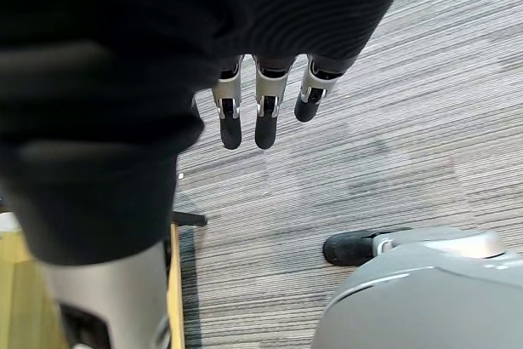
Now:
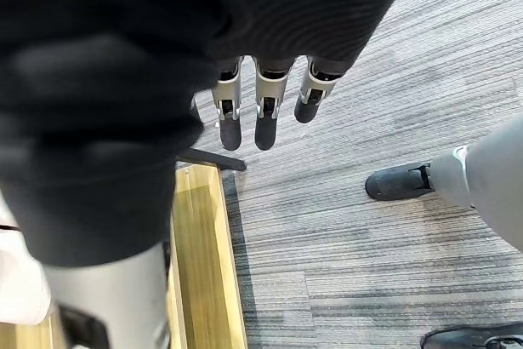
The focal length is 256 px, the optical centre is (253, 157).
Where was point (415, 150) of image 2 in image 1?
[367, 216]
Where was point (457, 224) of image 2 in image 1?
hidden
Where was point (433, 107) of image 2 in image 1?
[382, 177]
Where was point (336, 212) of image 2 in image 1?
[294, 275]
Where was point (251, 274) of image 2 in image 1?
[203, 345]
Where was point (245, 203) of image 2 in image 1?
[202, 262]
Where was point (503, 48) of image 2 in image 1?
[441, 129]
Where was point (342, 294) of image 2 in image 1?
out of view
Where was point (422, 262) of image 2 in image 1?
hidden
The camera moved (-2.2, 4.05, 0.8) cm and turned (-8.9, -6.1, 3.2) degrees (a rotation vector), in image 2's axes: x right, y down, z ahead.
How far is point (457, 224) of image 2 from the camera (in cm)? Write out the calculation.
In image 1: hidden, so can't triangulate
Depth by eye ≈ 46.6 cm
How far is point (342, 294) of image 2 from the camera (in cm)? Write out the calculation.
In image 1: out of view, so can't triangulate
Depth by eye ≈ 54.3 cm
